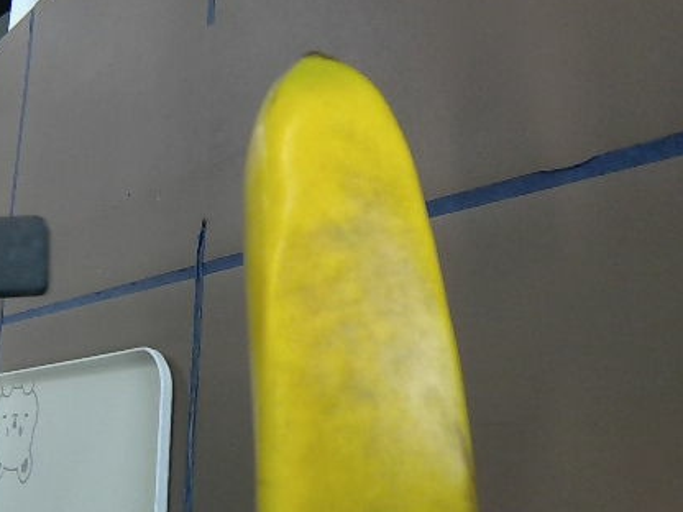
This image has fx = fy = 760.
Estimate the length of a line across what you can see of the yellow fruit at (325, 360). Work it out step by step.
Real size ≈ 3.2 cm
Opposite edges: (252, 364), (457, 354)
Apparent size = √((457 - 252)² + (364 - 354)²) = 205 px
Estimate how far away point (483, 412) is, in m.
0.367
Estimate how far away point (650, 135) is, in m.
0.327
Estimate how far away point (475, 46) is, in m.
0.408
